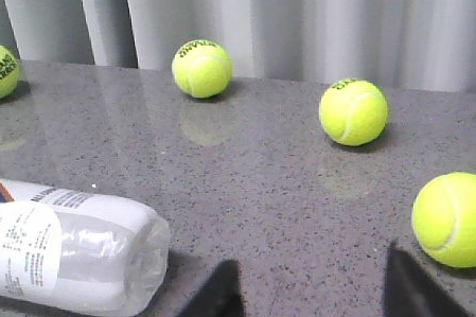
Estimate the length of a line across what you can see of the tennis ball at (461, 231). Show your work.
Real size: about 6.4 cm
Edges: (461, 173), (461, 267)
Size in the image = 267 - 173 = 94 px
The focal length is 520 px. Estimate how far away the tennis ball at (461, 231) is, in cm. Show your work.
Depth = focal length * real size / size in the image = 520 * 6.4 / 94 = 35.4 cm
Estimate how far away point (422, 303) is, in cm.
9.0
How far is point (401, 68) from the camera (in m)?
0.659
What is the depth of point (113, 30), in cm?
69.8
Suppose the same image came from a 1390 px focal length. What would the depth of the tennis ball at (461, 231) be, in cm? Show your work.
Depth = focal length * real size / size in the image = 1390 * 6.4 / 94 = 94.6 cm
